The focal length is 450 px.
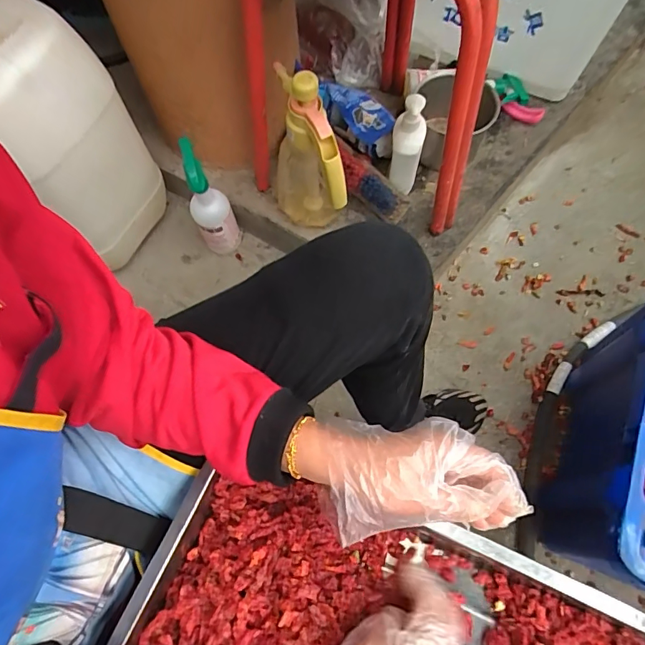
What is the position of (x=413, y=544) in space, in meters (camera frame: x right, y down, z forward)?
(0.084, 0.206, 0.398)

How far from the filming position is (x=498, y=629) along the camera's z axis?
36.6cm

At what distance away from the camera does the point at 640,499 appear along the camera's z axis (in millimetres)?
466

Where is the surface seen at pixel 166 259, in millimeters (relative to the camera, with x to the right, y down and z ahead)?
(-320, -126, 940)

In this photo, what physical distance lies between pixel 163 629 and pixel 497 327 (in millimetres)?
755

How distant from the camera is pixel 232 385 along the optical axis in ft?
1.14

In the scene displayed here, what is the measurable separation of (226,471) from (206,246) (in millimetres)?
690

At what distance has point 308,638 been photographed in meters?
0.35

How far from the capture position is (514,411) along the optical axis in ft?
2.69

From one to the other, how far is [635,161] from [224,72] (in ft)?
3.00

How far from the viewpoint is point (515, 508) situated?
1.072 ft

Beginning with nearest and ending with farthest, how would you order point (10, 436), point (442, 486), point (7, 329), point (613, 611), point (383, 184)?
point (10, 436) → point (7, 329) → point (442, 486) → point (613, 611) → point (383, 184)

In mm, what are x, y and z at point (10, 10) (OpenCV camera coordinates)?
(-392, -391, 602)

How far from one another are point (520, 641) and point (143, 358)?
385 mm

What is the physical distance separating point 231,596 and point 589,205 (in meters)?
1.07

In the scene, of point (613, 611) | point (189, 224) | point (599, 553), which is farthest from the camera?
point (189, 224)

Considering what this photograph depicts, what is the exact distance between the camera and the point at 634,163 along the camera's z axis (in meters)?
1.03

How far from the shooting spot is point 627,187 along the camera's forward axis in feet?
3.35

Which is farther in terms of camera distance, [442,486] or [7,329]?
[442,486]

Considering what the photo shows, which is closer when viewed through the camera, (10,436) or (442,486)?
(10,436)

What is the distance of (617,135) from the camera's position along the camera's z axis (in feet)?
3.41

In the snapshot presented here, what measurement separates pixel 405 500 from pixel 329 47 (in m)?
0.94

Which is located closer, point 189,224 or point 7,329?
point 7,329
